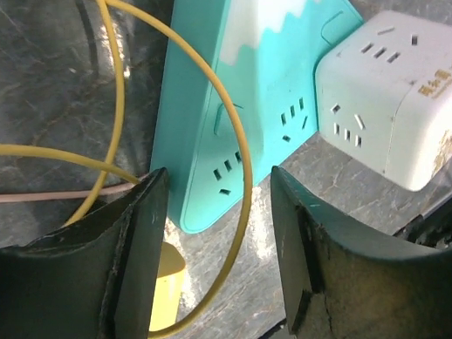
* **lateral correction for the yellow plug:** Left.
* **the teal power strip left-right relation to gripper:** Right.
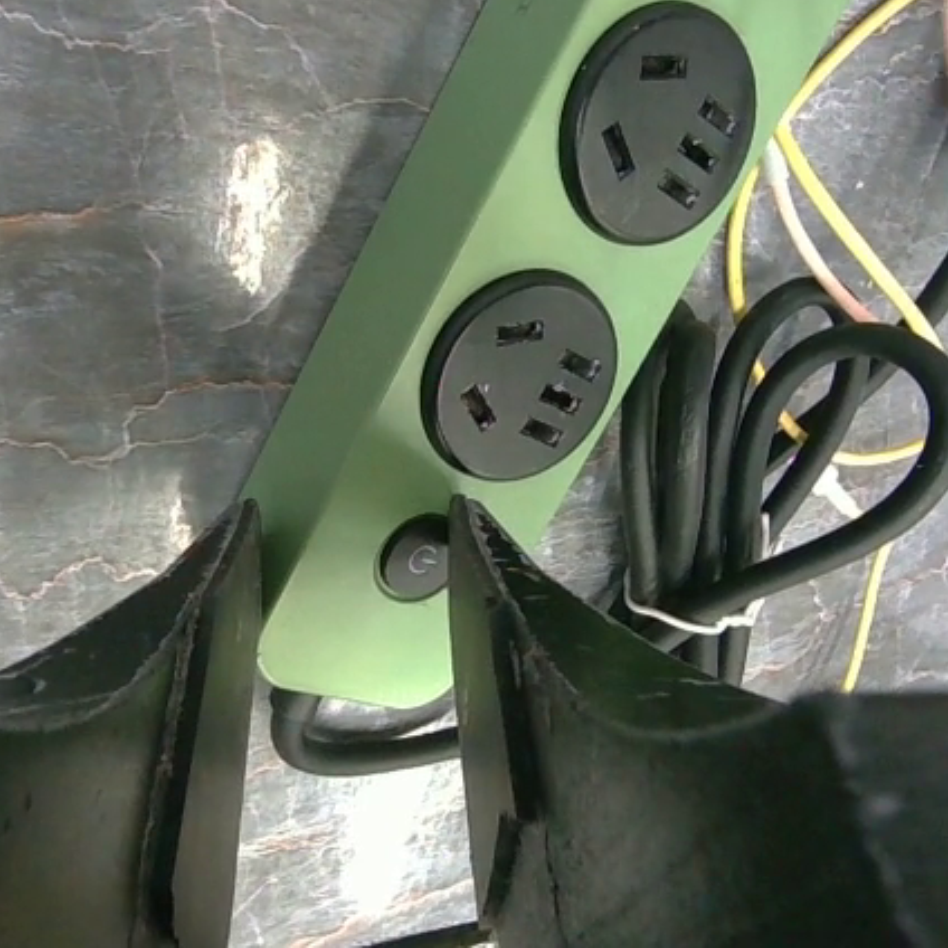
* **lateral correction for the green power strip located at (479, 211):** Right.
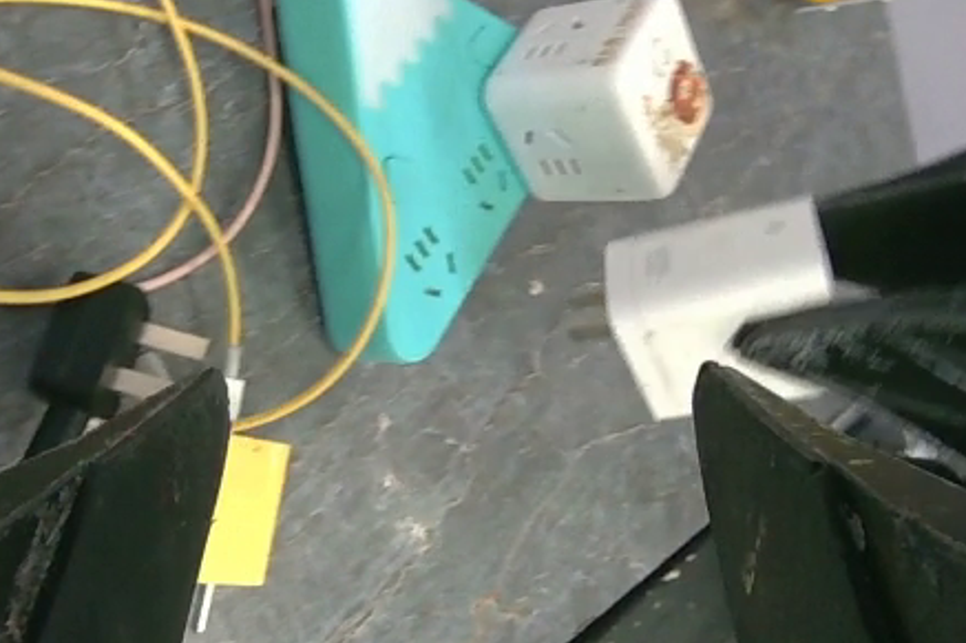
* **lateral correction for the teal mountain-shaped power strip:** Left.
